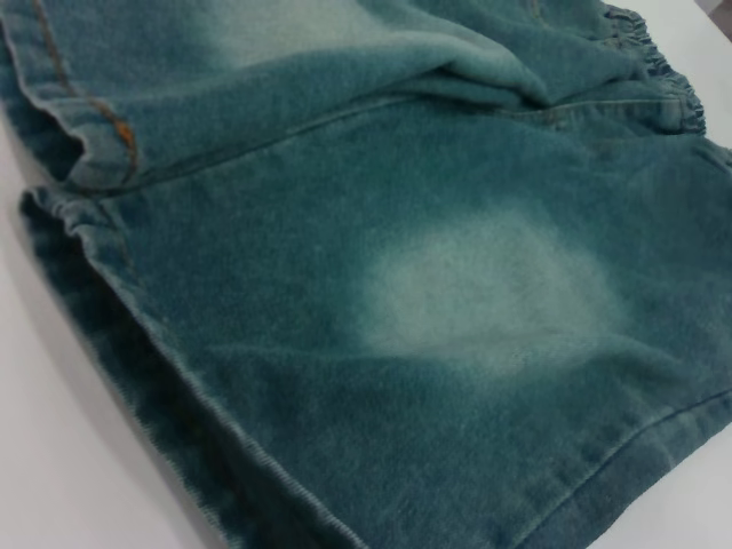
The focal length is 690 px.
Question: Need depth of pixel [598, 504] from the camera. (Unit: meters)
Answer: Roughly 0.26 meters

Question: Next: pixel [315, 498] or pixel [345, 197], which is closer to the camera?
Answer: Pixel [315, 498]

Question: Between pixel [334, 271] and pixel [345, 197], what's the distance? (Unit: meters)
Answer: Roughly 0.04 meters

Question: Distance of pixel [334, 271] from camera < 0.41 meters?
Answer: Yes

